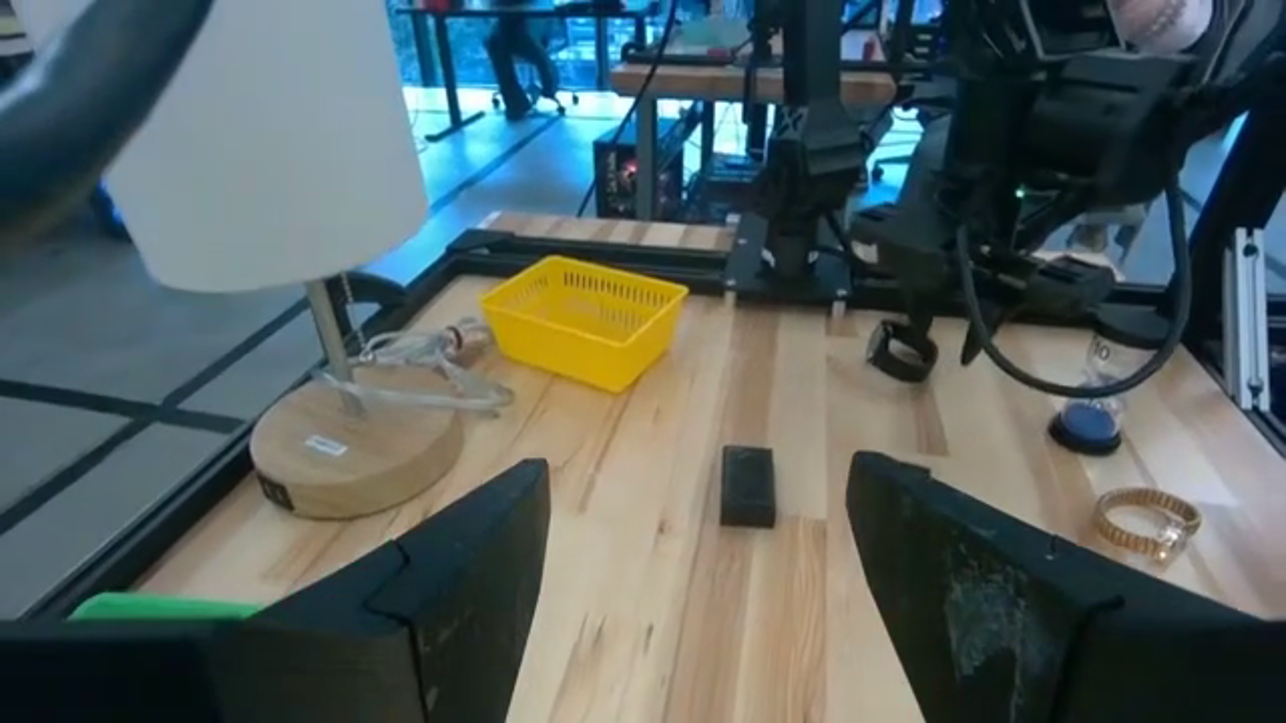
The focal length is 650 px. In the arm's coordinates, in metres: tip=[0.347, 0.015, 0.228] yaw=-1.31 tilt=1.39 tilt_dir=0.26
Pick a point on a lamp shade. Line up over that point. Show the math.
Lamp shade: pixel (266, 183)
Spot straight below the gripper: below the picture
Offset right in the picture ≈ -0.196 m
Offset up in the picture ≈ 0.231 m
Picture right, in the arm's axes = (cos(yaw), sin(yaw)) = (cos(-1.31), sin(-1.31)) = (0.258, -0.966)
Picture up, in the arm's axes = (-sin(yaw), cos(yaw)) = (0.966, 0.258)
Move = offset right * picture right + offset up * picture up = -0.196 * (0.258, -0.966) + 0.231 * (0.966, 0.258) = (0.173, 0.249) m
Target = tip + move = (0.347, 0.015) + (0.173, 0.249) = (0.520, 0.264) m
Length of the move = sqrt(0.173^2 + 0.249^2) = 0.303 m
Lined up already (within 0.02 m)? 0.303 >= 0.02, so no
